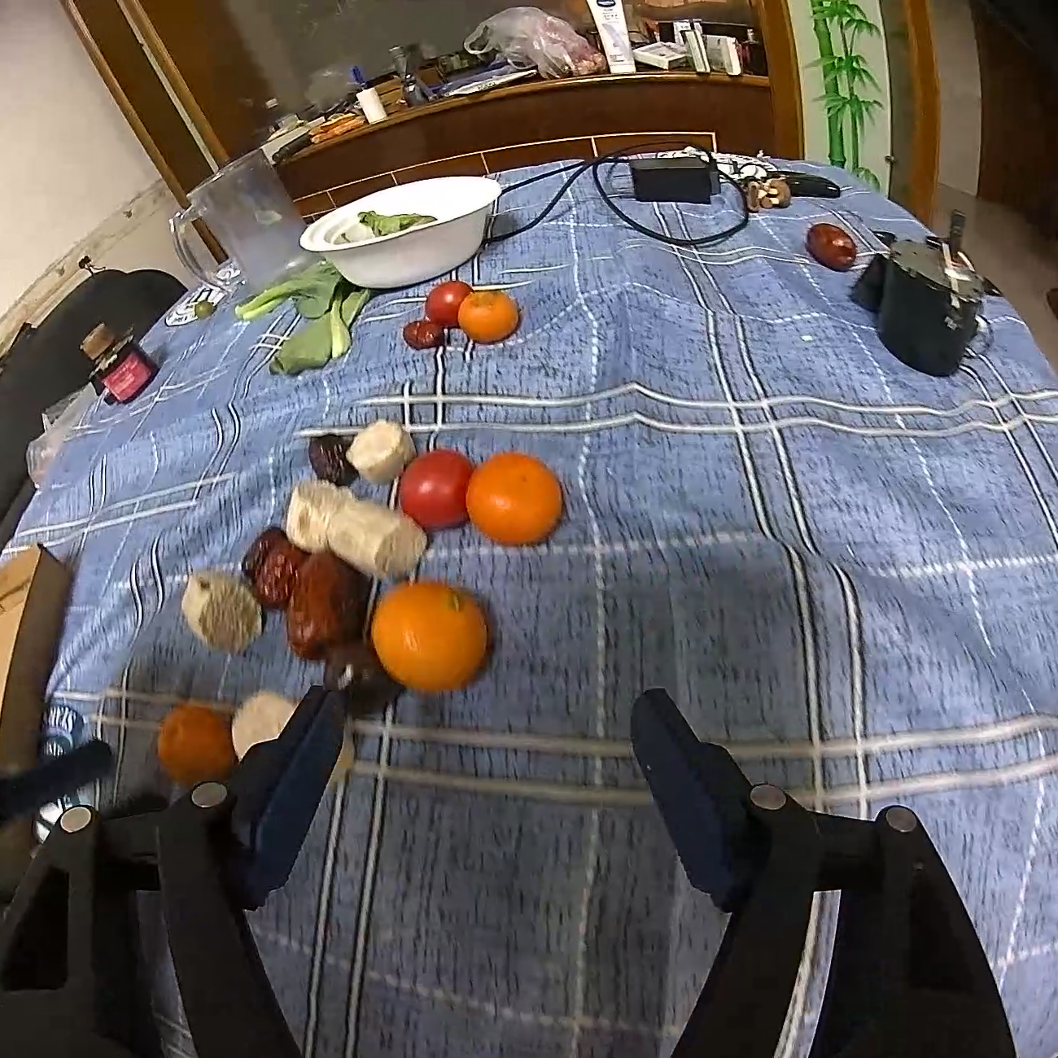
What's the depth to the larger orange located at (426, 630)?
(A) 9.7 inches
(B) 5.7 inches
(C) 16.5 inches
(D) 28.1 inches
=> (B) 5.7 inches
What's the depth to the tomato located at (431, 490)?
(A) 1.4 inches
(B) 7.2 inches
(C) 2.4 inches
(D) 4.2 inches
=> (B) 7.2 inches
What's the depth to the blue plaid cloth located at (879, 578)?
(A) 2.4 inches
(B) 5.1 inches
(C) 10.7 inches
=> (B) 5.1 inches
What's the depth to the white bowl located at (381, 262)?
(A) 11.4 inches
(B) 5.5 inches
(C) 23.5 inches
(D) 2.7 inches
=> (A) 11.4 inches
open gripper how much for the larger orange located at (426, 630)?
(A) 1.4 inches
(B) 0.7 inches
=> (A) 1.4 inches
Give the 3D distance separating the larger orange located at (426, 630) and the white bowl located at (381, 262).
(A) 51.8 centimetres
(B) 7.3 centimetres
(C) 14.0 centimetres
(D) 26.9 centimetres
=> (D) 26.9 centimetres
